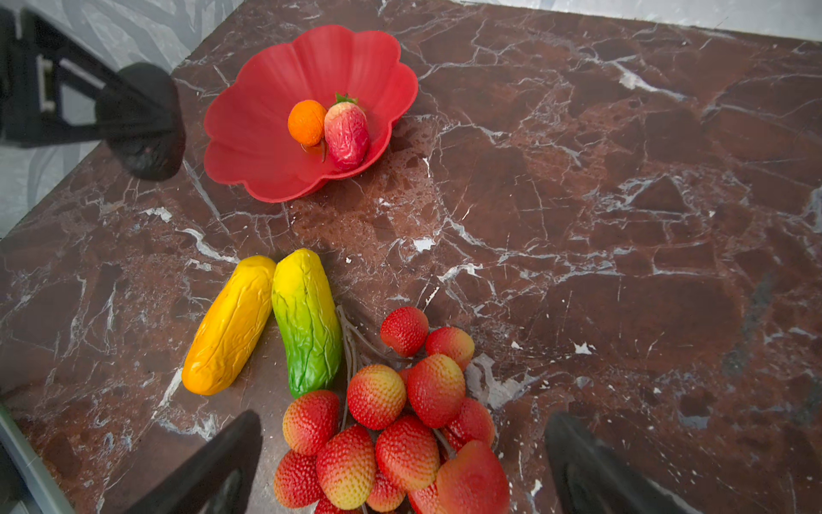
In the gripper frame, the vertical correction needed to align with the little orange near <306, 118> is 7.2 centimetres up.
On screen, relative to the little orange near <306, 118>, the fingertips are lower.
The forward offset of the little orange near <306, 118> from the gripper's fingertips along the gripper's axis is 30.1 centimetres.
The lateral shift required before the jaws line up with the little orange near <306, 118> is 10.2 centimetres left.
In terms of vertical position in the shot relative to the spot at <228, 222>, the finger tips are further down.
